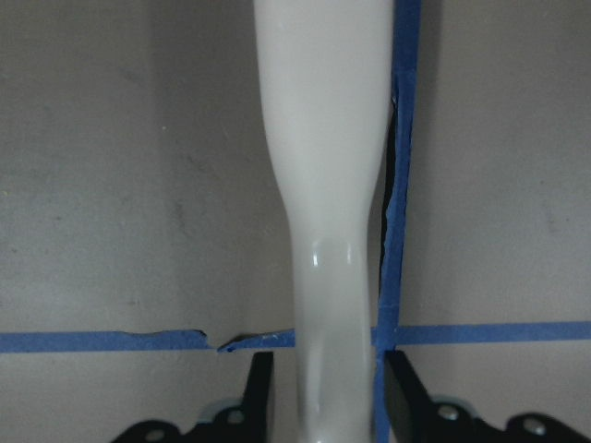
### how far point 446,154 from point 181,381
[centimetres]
roughly 15.9 cm

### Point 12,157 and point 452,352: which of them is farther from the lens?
The farther one is point 452,352.

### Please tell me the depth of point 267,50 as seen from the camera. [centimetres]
I'd say 11.9 cm.

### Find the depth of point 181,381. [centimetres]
Somewhere near 20.2 cm.

